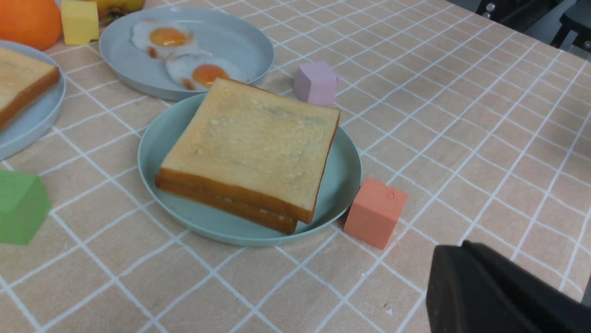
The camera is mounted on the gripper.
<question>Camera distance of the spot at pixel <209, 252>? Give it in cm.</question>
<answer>30.1 centimetres.</answer>
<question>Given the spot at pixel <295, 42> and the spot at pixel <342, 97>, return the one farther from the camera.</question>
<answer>The spot at pixel <295, 42>.</answer>
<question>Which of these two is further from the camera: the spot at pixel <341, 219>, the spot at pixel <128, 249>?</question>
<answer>The spot at pixel <341, 219>.</answer>
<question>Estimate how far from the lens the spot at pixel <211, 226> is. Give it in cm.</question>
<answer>31.4 centimetres.</answer>
